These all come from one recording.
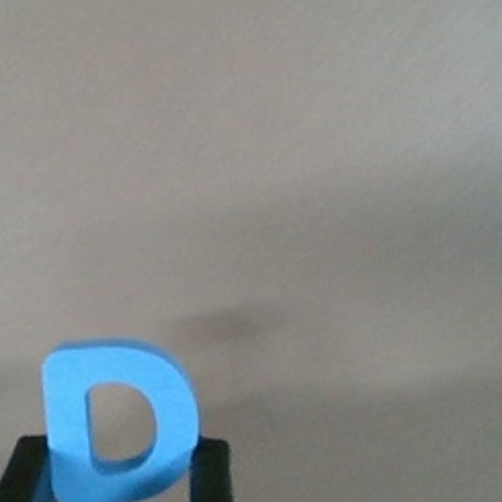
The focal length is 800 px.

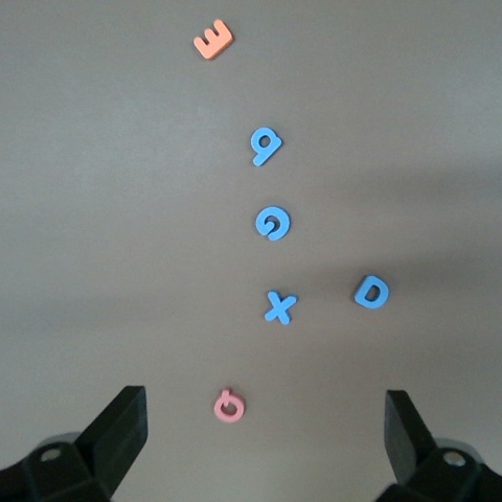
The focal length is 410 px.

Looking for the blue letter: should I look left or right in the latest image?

right

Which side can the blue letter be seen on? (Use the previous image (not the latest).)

left

